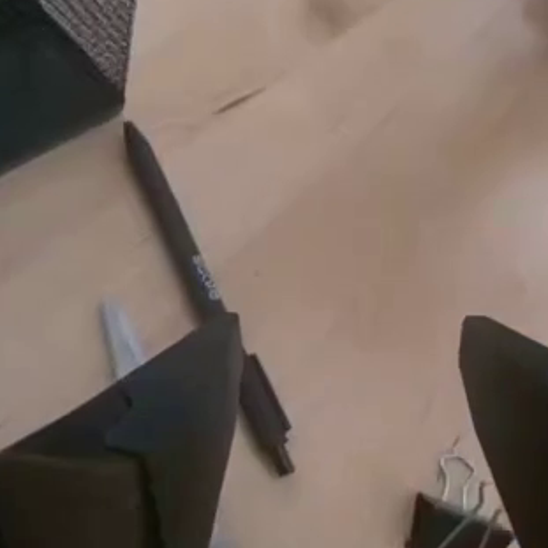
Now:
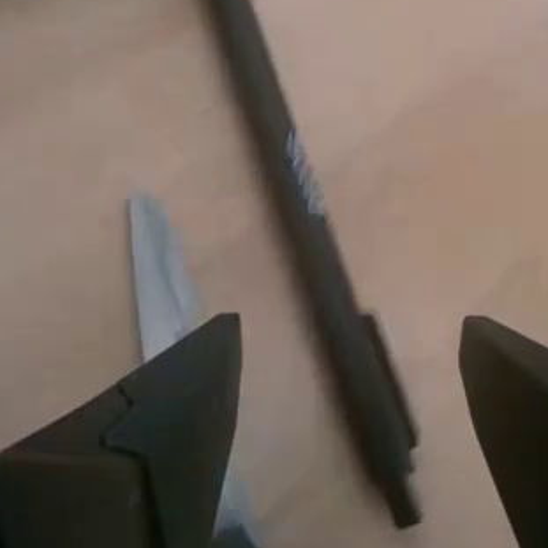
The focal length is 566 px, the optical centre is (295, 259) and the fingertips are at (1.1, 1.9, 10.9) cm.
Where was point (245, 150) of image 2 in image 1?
[167, 263]
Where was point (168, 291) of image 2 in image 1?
[131, 356]
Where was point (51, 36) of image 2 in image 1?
[43, 206]
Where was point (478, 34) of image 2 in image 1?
[313, 162]
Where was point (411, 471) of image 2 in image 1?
[285, 442]
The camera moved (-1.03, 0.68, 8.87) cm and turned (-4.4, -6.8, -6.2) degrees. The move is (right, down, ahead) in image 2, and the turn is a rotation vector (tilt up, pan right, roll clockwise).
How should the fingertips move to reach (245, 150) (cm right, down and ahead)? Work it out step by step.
In image 1: (167, 263)
Lens distortion: small
Corrected for the turn = (167, 263) rotated by (4.4, 6.8, 6.2) degrees = (238, 210)
Parallax in y = 210 - 150 = 60 px
Pixels from centre = 210 - 259 = -49 px
Depth = (focal length * move down - pixels from centre * move ahead) / parallax = (566 * 0.68 - (-49) * 8.87) / 60 = (384.88 - (-434.63)) / 60 = 819.51 / 60 = 13.7 cm
Right of the camera = (x - centre x) * depth / focal length = (245 - 295) * 13.7 / 566 = -1.2 cm
Down from the camera = (y - centre y) * depth / focal length = (150 - 259) * 13.7 / 566 = -2.6 cm
Offset = (right, down, depth) - fingertips = (-1.2, -2.6, 13.7) - (1.1, 1.9, 10.9) = (-2.3, -4.5, 2.8) cm
Between the fingers? no
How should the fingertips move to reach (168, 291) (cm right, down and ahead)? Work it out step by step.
In image 1: (131, 356)
Lens distortion: small
Corrected for the turn = (131, 356) rotated by (4.4, 6.8, 6.2) degrees = (196, 296)
Parallax in x = 196 - 168 = 28 px
Pixels from centre = 196 - 295 = -99 px
Depth = (focal length * move right - pixels from centre * move ahead) / parallax = (566 * (-1.03) - (-99) * 8.87) / 28 = (-582.98 - (-878.13)) / 28 = 295.15 / 28 = 10.5 cm
Right of the camera = (x - centre x) * depth / focal length = (168 - 295) * 10.5 / 566 = -2.4 cm
Down from the camera = (y - centre y) * depth / focal length = (291 - 259) * 10.5 / 566 = 0.6 cm
Offset = (right, down, depth) - fingertips = (-2.4, 0.6, 10.5) - (1.1, 1.9, 10.9) = (-3.5, -1.3, -0.4) cm
Between the fingers? maybe
